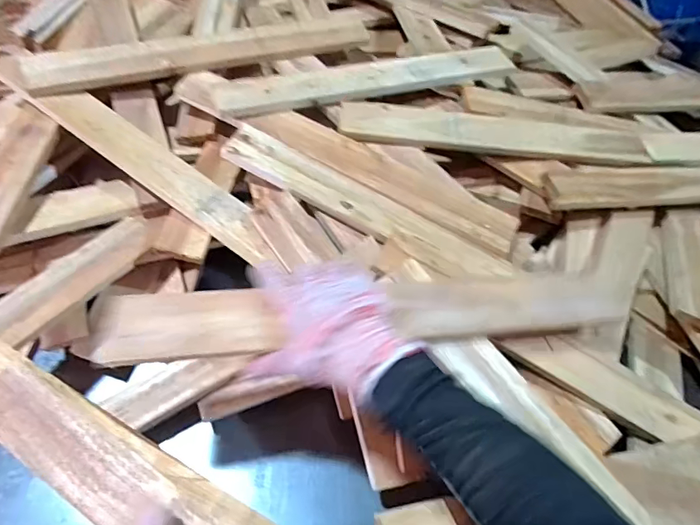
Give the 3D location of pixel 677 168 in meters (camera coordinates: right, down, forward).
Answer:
(0.500, -0.145, 0.771)

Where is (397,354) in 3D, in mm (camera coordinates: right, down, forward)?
(35, 72, 367)

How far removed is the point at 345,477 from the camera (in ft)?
1.88

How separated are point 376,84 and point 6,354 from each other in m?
0.59

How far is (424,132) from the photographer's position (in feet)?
2.20

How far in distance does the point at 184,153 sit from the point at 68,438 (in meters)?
0.41

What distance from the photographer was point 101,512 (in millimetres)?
370

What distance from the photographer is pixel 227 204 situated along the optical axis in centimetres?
58.9

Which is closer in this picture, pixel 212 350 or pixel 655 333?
pixel 212 350

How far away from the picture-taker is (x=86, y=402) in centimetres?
42.0

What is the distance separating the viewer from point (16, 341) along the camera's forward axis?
1.541 feet

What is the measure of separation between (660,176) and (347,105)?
49.6 cm

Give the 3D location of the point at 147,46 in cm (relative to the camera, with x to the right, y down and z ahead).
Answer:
(-29.1, -30.9, 64.0)

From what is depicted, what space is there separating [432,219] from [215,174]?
0.30m

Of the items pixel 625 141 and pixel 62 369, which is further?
pixel 625 141

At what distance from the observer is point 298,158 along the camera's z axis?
609mm

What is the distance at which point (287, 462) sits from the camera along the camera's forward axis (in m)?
0.58

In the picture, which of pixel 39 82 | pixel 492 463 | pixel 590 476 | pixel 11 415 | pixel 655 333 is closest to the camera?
pixel 492 463

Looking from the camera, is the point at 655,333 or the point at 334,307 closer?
the point at 334,307

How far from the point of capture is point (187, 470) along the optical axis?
41.0 centimetres

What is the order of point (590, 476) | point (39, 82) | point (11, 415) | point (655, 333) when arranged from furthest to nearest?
point (655, 333)
point (39, 82)
point (590, 476)
point (11, 415)

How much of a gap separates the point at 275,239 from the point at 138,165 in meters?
0.20
